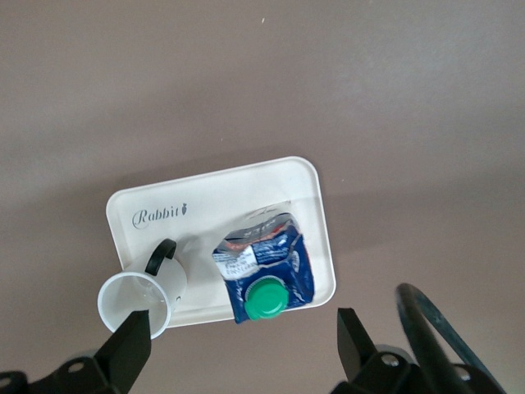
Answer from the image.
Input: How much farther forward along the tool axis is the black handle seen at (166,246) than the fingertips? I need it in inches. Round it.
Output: Roughly 10 in.
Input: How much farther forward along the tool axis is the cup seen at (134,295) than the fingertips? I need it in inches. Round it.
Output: Roughly 11 in.
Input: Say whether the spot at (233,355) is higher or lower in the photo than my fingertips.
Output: In the photo, the spot at (233,355) appears lower than the fingertips.
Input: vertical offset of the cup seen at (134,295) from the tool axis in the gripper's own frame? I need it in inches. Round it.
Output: It's 5 in down.
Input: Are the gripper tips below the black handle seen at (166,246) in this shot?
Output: Yes.
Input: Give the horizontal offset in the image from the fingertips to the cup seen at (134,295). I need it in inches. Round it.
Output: It's 7 in to the left.
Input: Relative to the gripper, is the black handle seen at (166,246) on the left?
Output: yes
